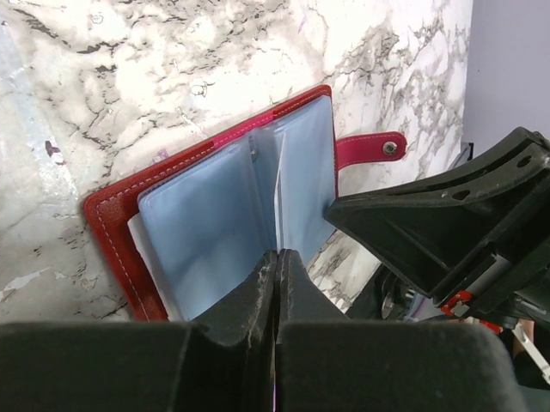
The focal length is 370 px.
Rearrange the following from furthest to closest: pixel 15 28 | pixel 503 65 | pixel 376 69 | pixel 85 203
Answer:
pixel 503 65, pixel 376 69, pixel 85 203, pixel 15 28

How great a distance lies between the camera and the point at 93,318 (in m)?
0.135

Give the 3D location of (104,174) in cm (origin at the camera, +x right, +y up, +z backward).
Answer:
(-5.7, 1.1, -12.9)

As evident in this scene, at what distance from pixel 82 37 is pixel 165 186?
0.052 metres

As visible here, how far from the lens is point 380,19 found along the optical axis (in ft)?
0.909

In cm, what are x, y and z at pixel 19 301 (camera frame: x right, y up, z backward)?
(-7.6, -2.9, -11.5)

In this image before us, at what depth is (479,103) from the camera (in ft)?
1.939

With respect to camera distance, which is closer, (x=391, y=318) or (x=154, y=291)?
(x=154, y=291)

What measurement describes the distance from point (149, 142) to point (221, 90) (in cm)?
4.2

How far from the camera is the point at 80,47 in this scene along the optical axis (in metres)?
0.116

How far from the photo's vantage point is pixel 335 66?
0.237 meters

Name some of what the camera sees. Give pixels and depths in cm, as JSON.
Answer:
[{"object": "red card holder", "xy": [113, 215], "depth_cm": 13.1}]

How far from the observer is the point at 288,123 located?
185 millimetres

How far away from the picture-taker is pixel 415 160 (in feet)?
1.344

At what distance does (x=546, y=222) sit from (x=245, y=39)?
16.7 centimetres

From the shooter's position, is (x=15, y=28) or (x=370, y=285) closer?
(x=15, y=28)

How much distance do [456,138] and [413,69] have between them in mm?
264

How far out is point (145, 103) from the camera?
5.38 inches
